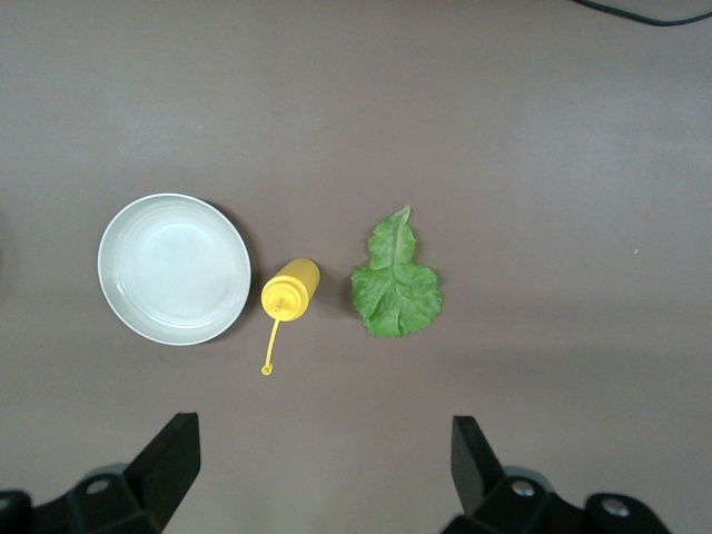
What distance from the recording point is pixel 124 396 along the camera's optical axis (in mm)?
609

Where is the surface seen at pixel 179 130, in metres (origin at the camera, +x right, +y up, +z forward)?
(-0.228, 0.175, 0.544)

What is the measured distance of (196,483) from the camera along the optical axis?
63.0 cm

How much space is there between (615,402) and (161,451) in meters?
0.642

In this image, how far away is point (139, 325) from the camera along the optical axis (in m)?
0.571

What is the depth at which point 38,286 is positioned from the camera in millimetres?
584

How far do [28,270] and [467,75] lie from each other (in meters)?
0.633

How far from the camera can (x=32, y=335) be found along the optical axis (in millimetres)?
596

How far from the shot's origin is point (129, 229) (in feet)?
1.818

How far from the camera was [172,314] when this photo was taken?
0.581 m

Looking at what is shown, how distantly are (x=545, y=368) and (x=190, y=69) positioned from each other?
0.606m

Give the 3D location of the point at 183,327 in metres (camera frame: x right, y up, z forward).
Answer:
(-0.237, -0.079, 0.579)

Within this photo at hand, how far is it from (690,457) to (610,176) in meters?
0.419

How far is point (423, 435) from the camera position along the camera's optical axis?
0.609 m

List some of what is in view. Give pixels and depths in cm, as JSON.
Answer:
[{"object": "beige plate", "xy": [174, 268], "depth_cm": 57.1}, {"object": "yellow squeeze bottle", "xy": [292, 289], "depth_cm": 42.3}, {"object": "green lettuce leaf", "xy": [396, 284], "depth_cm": 55.4}]

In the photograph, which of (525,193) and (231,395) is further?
(231,395)

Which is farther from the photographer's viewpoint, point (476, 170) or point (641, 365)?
point (641, 365)
